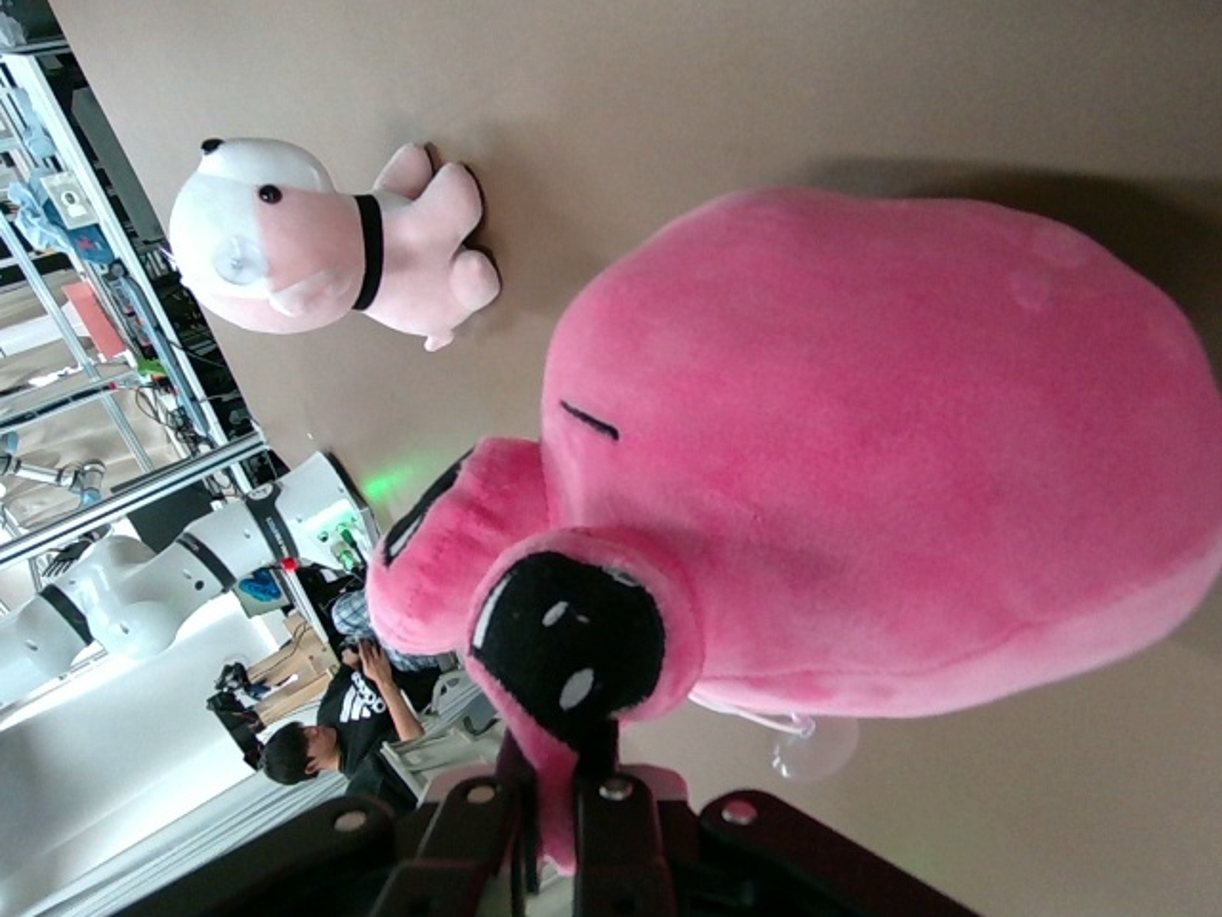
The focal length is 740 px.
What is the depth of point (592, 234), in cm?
40.0
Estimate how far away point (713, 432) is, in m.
0.160
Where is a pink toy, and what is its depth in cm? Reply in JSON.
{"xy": [896, 440], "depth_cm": 15.5}
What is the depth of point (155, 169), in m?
1.253
